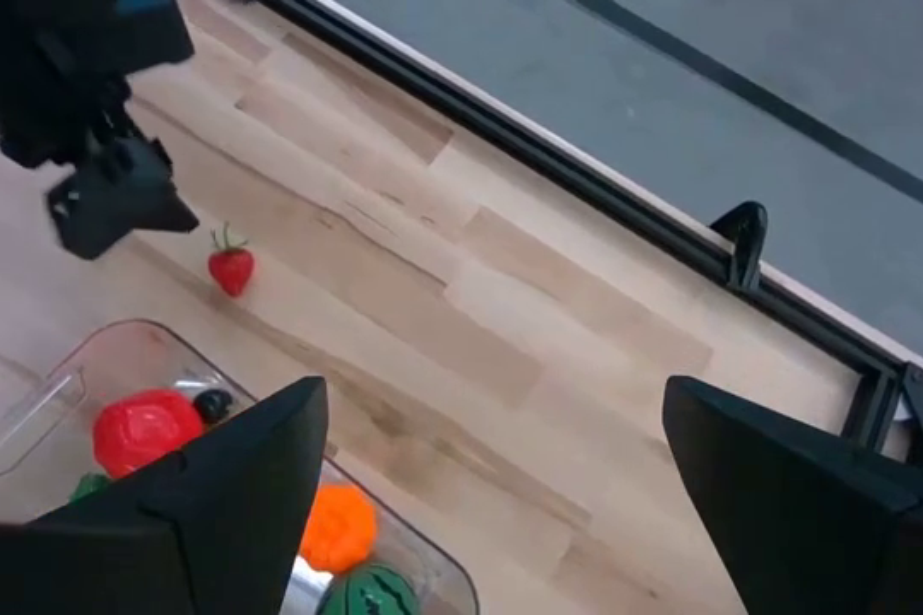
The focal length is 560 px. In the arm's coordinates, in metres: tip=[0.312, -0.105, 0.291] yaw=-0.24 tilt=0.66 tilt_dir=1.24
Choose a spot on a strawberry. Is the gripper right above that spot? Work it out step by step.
Strawberry: at (229, 270)
Where the gripper would land: (443, 458)
Offset right in the picture ≈ -0.154 m
Offset up in the picture ≈ 0.126 m
Picture right, in the arm's axes = (cos(yaw), sin(yaw)) = (cos(-0.24), sin(-0.24)) = (0.971, -0.238)
Picture up, in the arm's axes = (-sin(yaw), cos(yaw)) = (0.238, 0.971)
Move = offset right · picture right + offset up · picture up = -0.154 · (0.971, -0.238) + 0.126 · (0.238, 0.971) = (-0.120, 0.159) m
Target = tip + move = (0.312, -0.105) + (-0.120, 0.159) = (0.192, 0.054) m
Distance to move = √((-0.120)² + 0.159²) = 0.199 m
Lined up (within 0.02 m)? 0.199 ≥ 0.02, so no
